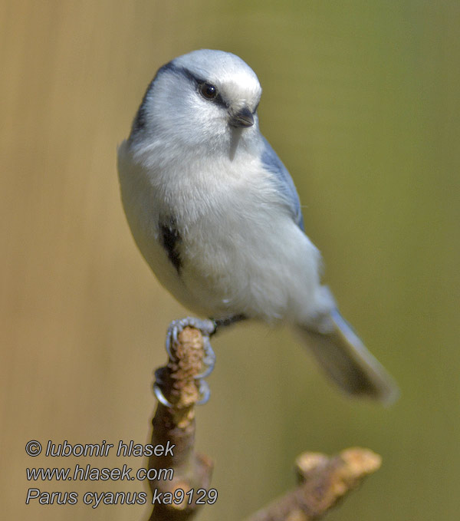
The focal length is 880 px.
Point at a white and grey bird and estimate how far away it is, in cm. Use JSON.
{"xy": [231, 215], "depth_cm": 19.7}
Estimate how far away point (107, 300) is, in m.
0.241
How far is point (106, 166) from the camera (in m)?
0.241
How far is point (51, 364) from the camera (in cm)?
22.5
